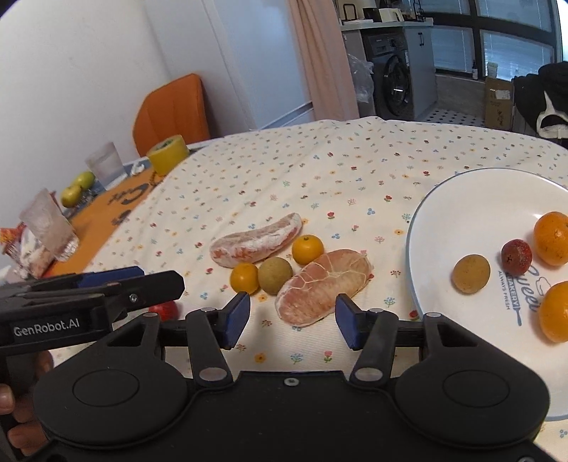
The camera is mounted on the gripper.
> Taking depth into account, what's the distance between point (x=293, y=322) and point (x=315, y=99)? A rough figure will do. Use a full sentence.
The distance of point (x=293, y=322) from point (x=315, y=99) is about 1097 millimeters.
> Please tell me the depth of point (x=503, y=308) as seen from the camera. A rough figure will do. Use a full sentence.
The camera's distance to point (x=503, y=308) comes out to 129 millimeters.
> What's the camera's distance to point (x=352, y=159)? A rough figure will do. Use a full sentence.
Point (x=352, y=159) has a depth from the camera of 316 millimeters.
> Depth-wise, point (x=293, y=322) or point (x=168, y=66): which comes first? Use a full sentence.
Looking at point (x=293, y=322) and point (x=168, y=66), the camera sits closer to point (x=293, y=322).
